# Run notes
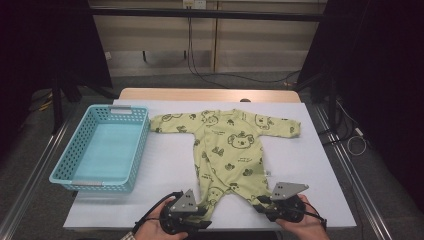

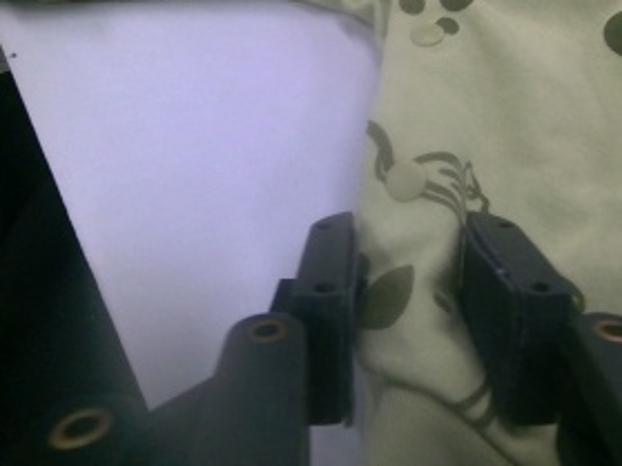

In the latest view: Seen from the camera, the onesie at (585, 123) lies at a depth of 107 mm.
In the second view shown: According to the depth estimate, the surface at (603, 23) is 124 mm from the camera.
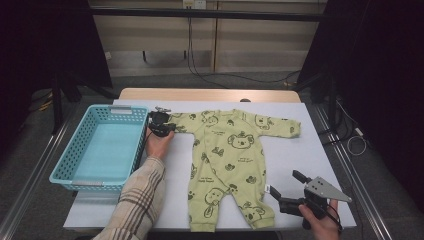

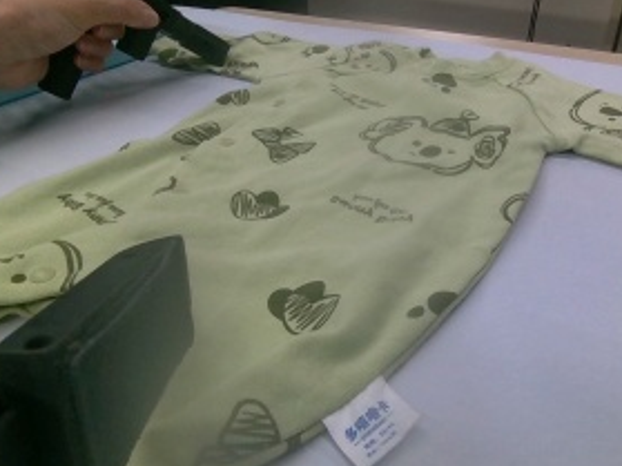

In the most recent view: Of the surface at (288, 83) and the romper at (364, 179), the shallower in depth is the romper at (364, 179).
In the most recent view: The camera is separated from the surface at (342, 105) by 348 mm.
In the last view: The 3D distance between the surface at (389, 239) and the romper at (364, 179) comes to 58 mm.
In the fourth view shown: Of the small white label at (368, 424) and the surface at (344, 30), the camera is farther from the surface at (344, 30).
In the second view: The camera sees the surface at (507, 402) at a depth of 71 mm.
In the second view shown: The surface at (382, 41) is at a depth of 140 mm.
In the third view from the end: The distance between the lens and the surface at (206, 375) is 113 mm.
